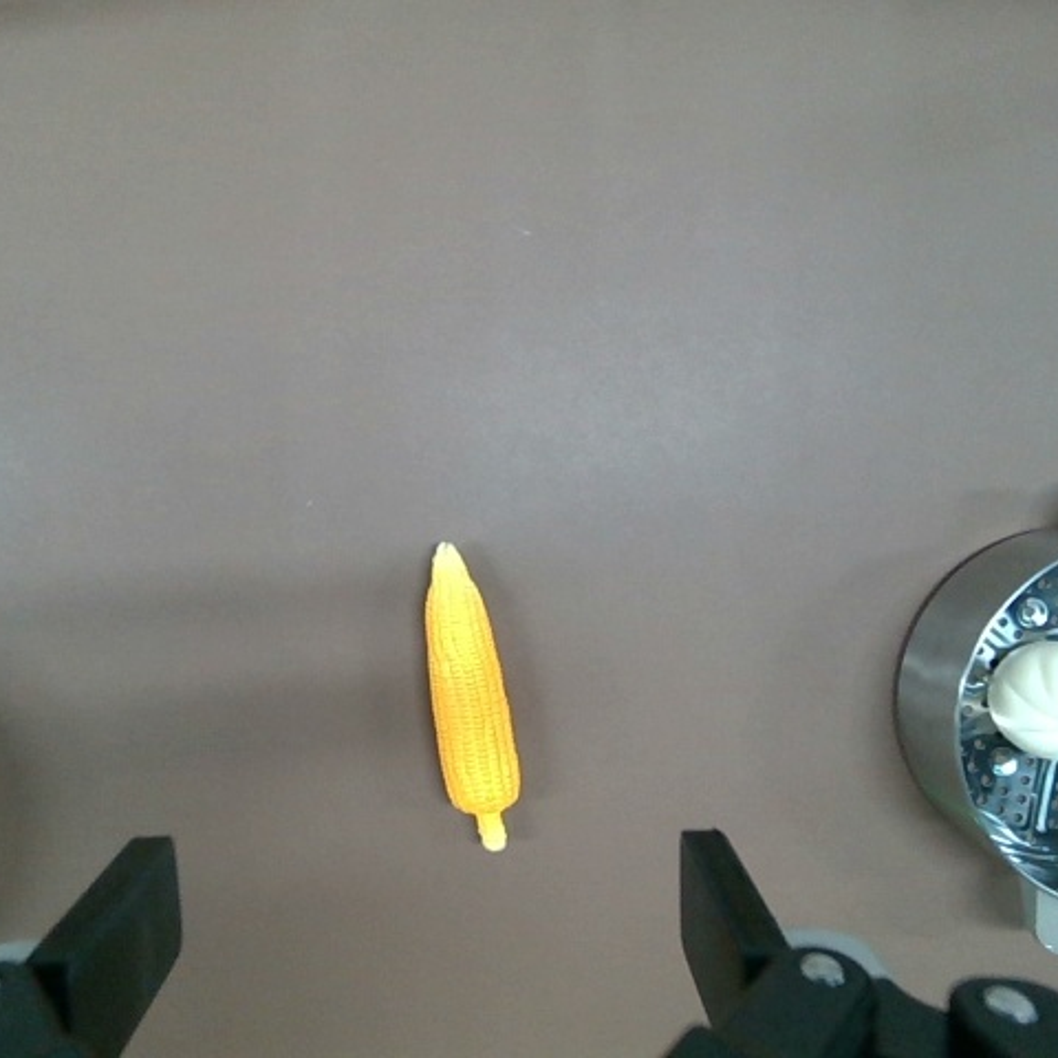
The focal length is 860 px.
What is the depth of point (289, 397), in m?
0.58
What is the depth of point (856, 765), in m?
0.59
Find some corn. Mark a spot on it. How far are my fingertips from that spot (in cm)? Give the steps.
Where the fingertips would meet: at (432, 843), depth ~ 16.4 cm
Corn: at (470, 710), depth ~ 55.2 cm
Forward = object depth - fingertip depth = 55.2 - 16.4 = 38.8 cm
Right of the fingertips ~ -0.1 cm
Down from the fingertips ~ 5.6 cm
Straight-line distance = sqrt(forward**2 + right**2 + down**2) = sqrt(38.8**2 + (-0.1)**2 + 5.6**2) = 39.2 cm
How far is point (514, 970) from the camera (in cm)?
60.9
